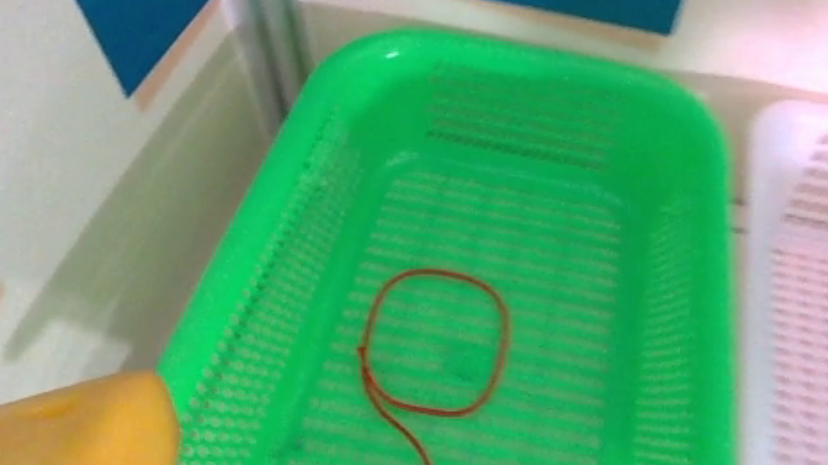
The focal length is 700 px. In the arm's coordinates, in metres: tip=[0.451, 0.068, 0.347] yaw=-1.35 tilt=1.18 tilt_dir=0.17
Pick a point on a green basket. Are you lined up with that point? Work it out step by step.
Green basket: at (529, 68)
Where the gripper would land if lowered straight down: below the image
Error right in the image ≈ 0.031 m
Error up in the image ≈ 0.316 m
Image right, in the arm's axes = (cos(yaw), sin(yaw)) = (cos(-1.35), sin(-1.35)) = (0.219, -0.976)
Image up, in the arm's axes = (-sin(yaw), cos(yaw)) = (0.976, 0.219)
Move = error right × image right + error up × image up = 0.031 × (0.219, -0.976) + 0.316 × (0.976, 0.219) = (0.315, 0.039) m
Target = tip + move = (0.451, 0.068) + (0.315, 0.039) = (0.766, 0.107) m
Distance to move = √(0.315² + 0.039²) = 0.317 m
Lined up (within 0.02 m)? 0.317 ≥ 0.02, so no
